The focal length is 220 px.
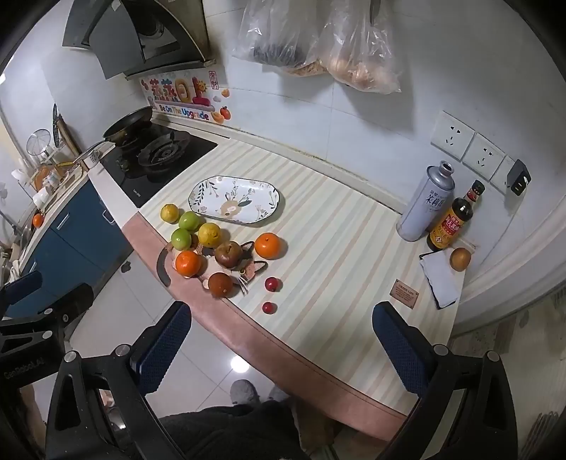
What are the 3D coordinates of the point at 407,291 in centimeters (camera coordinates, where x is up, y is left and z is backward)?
(-12.5, -31.0, -46.7)

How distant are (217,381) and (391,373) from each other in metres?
1.005

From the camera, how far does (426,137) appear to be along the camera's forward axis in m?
0.385

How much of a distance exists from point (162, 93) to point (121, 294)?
4.529ft

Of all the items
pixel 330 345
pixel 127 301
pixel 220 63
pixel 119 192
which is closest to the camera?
pixel 330 345

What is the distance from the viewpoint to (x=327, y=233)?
56.3 centimetres

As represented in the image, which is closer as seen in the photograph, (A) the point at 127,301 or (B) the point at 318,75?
(B) the point at 318,75

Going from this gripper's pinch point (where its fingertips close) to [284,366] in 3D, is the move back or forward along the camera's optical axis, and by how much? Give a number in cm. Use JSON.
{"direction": "forward", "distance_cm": 26.7}

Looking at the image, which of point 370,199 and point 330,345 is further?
point 370,199

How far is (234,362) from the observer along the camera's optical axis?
3.498ft

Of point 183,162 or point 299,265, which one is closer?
point 299,265

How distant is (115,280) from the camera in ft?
4.372

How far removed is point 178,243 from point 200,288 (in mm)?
131

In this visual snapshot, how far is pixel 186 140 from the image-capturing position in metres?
0.745

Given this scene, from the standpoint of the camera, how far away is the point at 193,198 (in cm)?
62.1

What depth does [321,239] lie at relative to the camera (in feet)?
1.822

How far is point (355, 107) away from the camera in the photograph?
1.470 ft

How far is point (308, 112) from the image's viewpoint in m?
0.543

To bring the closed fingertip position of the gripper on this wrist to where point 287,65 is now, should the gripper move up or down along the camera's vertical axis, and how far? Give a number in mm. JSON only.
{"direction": "up", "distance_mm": 427}

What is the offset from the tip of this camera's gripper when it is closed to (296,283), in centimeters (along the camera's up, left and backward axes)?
(-6.0, -3.3, -36.6)

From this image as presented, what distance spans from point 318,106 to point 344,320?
0.543 metres

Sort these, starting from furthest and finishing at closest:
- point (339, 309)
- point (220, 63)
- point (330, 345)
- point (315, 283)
point (220, 63) → point (315, 283) → point (339, 309) → point (330, 345)

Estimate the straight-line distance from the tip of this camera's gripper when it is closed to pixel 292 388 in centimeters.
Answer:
35.7

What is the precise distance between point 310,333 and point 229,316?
182mm

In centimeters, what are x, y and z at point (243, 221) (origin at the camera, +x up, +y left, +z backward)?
(5.3, 10.3, -58.1)

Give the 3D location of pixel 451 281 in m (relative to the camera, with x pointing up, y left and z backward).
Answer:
(-0.109, -0.458, -0.453)

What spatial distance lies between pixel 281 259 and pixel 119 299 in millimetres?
1460
